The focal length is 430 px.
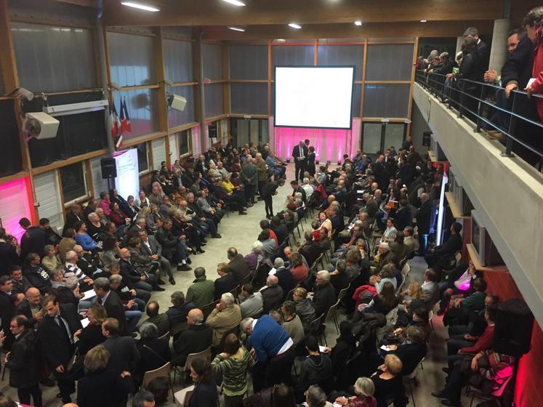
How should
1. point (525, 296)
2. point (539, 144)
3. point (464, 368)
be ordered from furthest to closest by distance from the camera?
point (464, 368) → point (539, 144) → point (525, 296)

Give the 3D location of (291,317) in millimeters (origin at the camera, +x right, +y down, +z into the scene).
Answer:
(229, 1337, 5000)

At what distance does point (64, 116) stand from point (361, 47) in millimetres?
11833

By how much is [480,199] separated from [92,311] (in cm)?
407

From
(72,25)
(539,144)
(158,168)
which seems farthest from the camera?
(158,168)

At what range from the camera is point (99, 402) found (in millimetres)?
3711

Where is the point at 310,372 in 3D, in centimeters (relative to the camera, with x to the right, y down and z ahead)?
(39, 173, 438)

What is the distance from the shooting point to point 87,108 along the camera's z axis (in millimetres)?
9492

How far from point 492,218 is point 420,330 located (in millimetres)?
1637

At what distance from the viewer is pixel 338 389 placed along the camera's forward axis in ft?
15.3

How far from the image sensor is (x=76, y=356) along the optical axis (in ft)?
15.9

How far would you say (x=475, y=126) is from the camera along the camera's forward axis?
4.89m

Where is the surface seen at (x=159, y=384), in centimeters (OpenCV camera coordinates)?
(-93, 150, 357)

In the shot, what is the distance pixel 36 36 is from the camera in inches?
320

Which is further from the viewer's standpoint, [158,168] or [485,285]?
[158,168]

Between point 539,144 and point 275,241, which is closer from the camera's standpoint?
point 539,144

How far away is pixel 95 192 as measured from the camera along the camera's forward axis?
1016cm

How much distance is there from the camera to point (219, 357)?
14.3ft

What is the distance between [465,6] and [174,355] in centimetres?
778

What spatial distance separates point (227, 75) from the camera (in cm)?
1822

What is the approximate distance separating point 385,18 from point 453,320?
19.1ft

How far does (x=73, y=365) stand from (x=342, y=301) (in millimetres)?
3939

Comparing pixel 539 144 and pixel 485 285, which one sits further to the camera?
pixel 485 285
